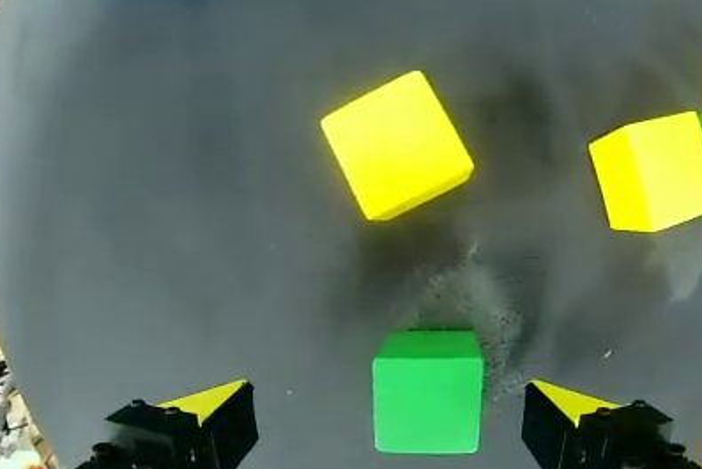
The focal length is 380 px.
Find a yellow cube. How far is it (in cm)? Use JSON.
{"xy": [396, 146], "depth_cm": 8.9}
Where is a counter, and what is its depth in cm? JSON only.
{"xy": [179, 252], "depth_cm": 13.1}
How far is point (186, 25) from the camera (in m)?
0.12
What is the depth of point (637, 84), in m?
0.10
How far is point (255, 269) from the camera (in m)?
0.13
